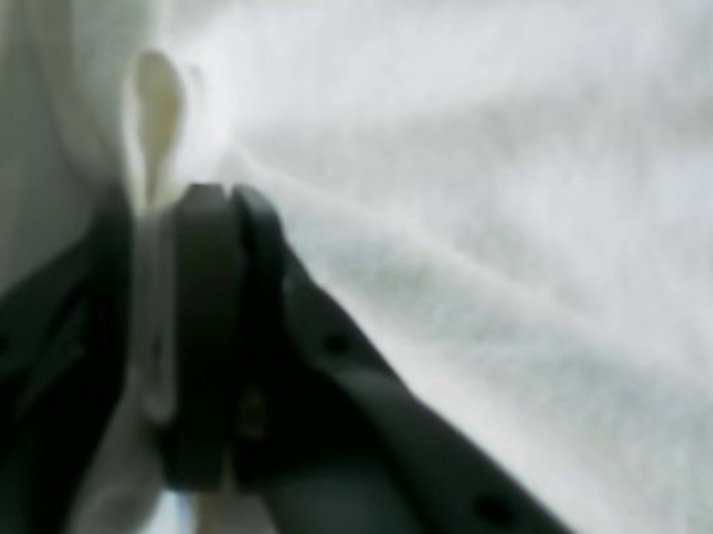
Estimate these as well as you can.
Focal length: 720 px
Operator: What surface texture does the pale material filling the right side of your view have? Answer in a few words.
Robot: soft, slightly mottled fabric
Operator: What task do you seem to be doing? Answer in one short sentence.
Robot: I seem to be gripping or handling a piece of white cloth.
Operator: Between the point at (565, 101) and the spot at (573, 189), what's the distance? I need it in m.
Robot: It's about 0.020 m.
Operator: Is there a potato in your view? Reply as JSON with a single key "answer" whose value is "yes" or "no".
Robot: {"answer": "no"}
